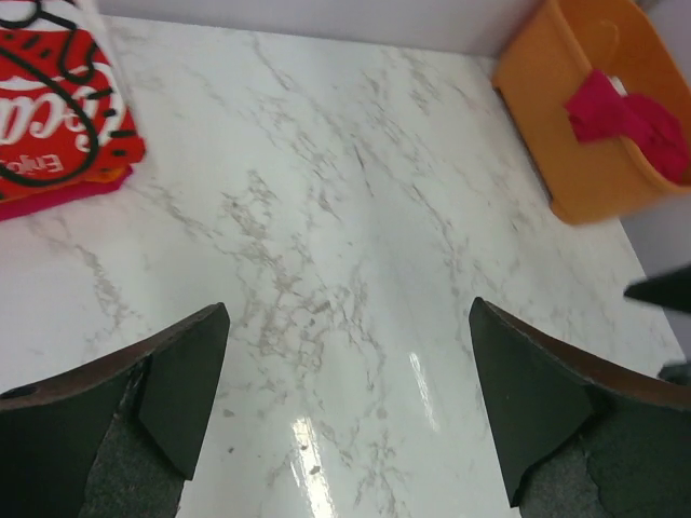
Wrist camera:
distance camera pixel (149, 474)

92 mm

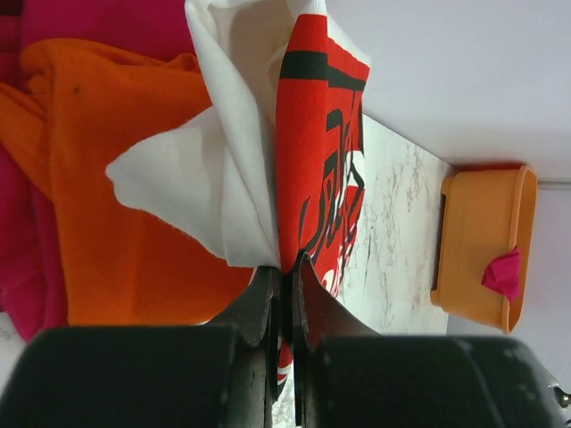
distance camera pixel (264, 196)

120 mm

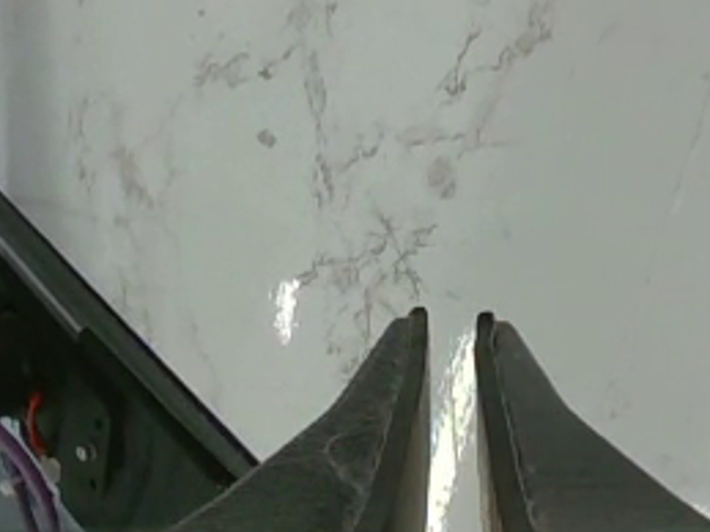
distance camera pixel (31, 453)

641 mm

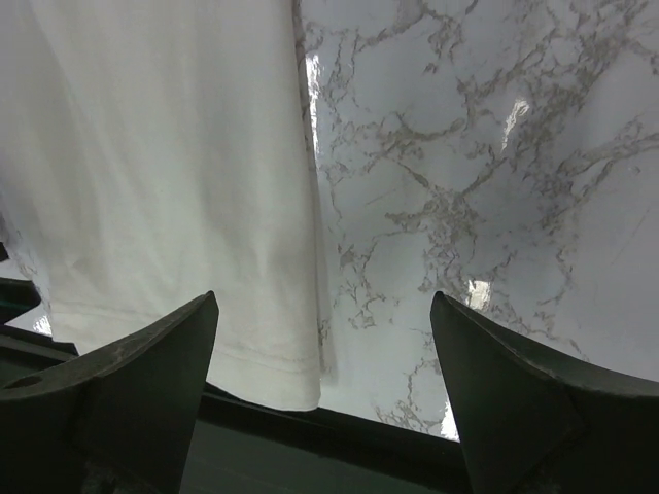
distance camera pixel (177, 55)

159 mm

